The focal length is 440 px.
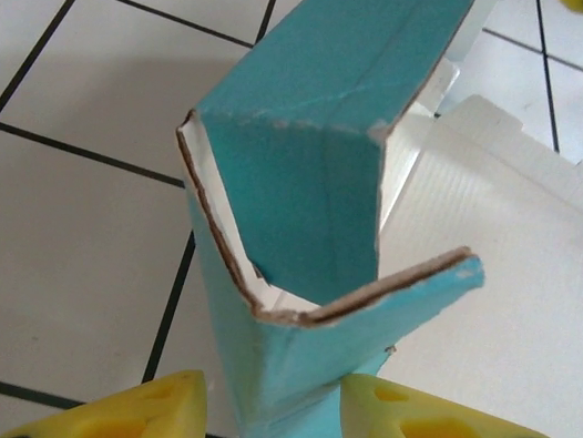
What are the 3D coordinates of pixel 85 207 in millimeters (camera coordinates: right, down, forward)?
(-87, -5, 180)

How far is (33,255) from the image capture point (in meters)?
0.165

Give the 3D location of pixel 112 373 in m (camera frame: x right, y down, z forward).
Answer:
(-0.066, 0.057, 0.156)

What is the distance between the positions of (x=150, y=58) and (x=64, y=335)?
5.68 inches

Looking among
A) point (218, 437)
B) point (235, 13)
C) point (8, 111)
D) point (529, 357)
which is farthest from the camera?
point (235, 13)

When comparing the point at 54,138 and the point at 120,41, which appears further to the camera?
the point at 120,41

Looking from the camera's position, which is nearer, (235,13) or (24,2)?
(24,2)

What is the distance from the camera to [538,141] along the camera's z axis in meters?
0.287

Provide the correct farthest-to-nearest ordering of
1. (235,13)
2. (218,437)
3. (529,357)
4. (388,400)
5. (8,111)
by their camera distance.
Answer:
(235,13) → (529,357) → (8,111) → (218,437) → (388,400)

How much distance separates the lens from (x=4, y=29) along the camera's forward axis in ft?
0.677

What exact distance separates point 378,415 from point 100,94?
0.195 m

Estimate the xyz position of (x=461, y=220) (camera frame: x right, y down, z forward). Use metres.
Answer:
(0.091, 0.001, 0.239)

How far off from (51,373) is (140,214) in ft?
0.232

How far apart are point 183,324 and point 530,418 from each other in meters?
0.160

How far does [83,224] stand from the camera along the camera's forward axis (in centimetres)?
17.7

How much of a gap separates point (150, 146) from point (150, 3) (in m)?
0.095

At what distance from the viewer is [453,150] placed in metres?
0.261

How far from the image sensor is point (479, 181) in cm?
25.6

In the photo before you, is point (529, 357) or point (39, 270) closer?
point (39, 270)

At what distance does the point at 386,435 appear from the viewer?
0.065m

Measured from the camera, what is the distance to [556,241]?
0.831 feet

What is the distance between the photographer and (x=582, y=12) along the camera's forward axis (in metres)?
0.107
